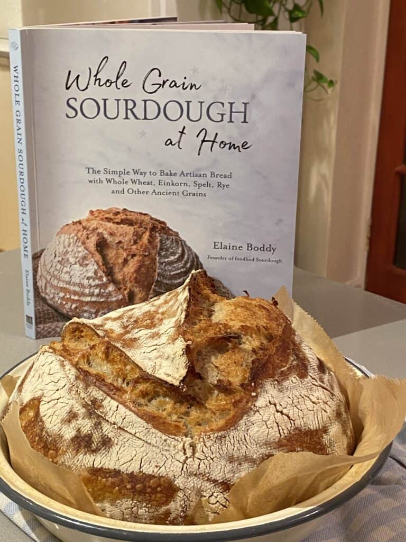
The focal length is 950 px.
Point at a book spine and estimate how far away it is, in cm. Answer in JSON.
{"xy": [21, 174], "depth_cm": 70.4}
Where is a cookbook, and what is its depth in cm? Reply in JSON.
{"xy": [152, 162], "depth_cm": 70.1}
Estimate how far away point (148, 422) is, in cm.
48.6
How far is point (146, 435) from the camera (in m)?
0.483
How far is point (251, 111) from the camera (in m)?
0.689
